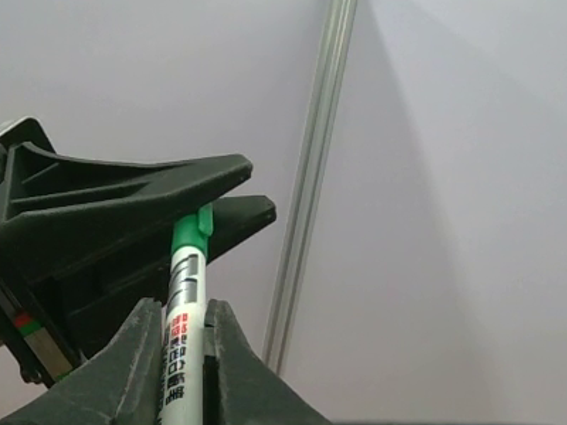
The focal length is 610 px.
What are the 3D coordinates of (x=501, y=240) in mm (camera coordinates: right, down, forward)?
(190, 25, 561)

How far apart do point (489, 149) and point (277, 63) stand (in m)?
0.26

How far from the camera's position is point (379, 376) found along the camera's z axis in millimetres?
636

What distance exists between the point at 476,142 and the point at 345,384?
0.29m

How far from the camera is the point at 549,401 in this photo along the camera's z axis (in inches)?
20.23

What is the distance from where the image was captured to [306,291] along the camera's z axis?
2.389 feet

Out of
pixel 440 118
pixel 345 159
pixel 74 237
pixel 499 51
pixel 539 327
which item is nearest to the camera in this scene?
pixel 74 237

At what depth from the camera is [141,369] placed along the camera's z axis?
0.317ft

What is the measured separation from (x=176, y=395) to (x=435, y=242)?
0.53m

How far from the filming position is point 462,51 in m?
0.61

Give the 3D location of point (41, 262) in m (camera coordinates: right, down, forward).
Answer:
(-0.073, 0.015, 0.176)

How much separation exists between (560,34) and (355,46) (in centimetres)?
23.4

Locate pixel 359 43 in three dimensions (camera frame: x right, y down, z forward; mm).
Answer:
(84, -192, 713)

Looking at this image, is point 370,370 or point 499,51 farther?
point 370,370

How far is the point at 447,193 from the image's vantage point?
1.988 ft

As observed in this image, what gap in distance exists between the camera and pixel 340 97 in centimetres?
72.5

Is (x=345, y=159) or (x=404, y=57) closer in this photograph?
(x=404, y=57)

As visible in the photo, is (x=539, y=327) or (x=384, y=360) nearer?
(x=539, y=327)

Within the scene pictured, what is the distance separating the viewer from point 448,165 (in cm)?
60.8

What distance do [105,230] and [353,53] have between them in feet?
1.93

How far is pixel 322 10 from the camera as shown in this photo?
73.7 cm

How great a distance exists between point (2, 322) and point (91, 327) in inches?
1.09

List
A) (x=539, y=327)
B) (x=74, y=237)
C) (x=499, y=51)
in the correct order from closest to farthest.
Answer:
(x=74, y=237)
(x=539, y=327)
(x=499, y=51)
